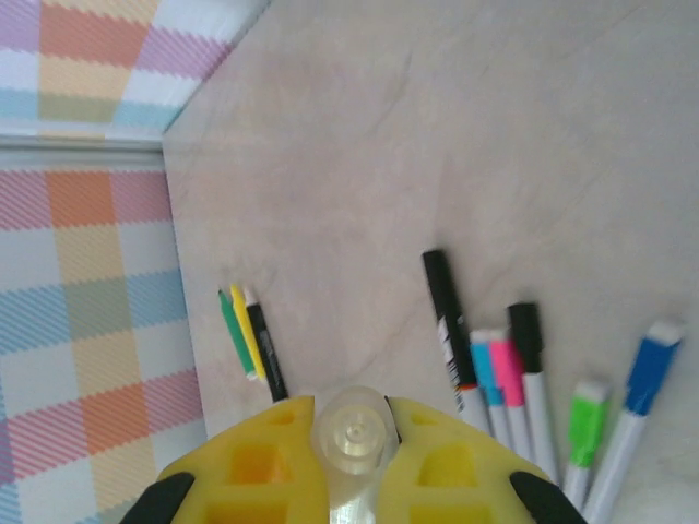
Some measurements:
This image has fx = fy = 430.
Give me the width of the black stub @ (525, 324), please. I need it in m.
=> Just about 0.013 m.
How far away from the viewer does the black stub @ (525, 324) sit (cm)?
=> Estimated at 21.2 cm.
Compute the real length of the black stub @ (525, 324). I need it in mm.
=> My estimate is 36 mm.
